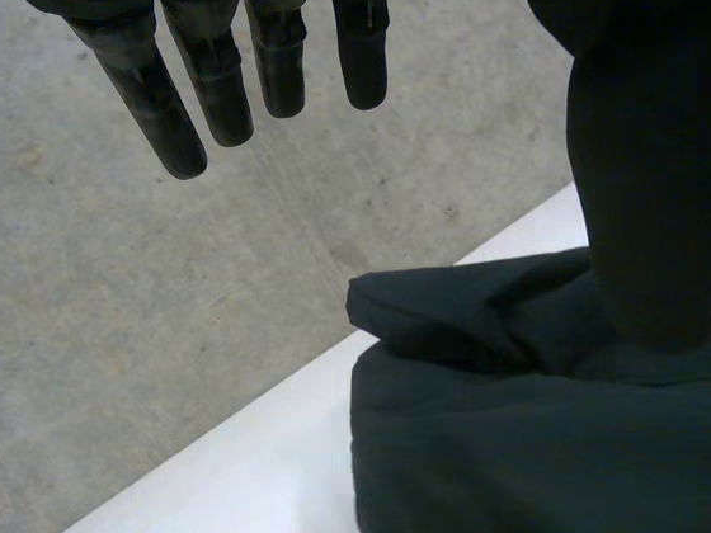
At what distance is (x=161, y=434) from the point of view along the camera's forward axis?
66.5cm

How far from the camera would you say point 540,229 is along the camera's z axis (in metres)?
0.730

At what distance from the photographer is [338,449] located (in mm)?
476

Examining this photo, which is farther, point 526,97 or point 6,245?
point 526,97

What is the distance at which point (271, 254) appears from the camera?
2.310 feet

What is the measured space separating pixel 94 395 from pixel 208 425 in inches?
5.84

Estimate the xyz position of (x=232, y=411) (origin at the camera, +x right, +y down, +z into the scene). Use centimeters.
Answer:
(-16.9, 20.1, 69.0)

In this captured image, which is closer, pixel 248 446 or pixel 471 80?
pixel 248 446

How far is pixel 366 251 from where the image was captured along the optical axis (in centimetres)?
74.7

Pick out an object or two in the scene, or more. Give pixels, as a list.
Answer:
- shorts (550, 475)

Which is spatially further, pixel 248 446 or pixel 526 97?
pixel 526 97

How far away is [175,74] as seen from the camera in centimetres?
65.8

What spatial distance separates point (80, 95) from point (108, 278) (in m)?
0.229

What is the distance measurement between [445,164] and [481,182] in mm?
72

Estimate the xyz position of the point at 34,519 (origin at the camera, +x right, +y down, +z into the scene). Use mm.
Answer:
(-397, 315, 622)

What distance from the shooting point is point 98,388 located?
641mm

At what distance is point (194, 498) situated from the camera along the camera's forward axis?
0.530 m

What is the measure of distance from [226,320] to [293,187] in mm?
208
